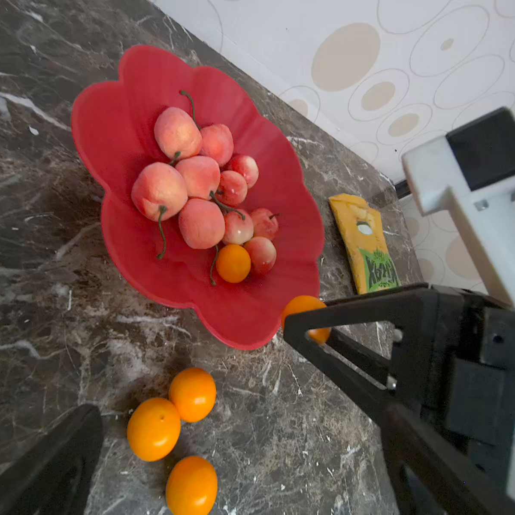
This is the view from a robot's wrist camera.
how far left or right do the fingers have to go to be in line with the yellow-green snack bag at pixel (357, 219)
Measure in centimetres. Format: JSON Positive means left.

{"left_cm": -19.5}

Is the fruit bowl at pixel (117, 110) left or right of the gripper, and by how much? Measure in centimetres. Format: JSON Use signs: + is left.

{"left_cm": 9.1}

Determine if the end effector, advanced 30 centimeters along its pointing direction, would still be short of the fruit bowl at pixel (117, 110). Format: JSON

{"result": false}

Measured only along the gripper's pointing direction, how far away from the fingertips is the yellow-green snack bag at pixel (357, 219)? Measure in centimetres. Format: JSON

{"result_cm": 39.2}

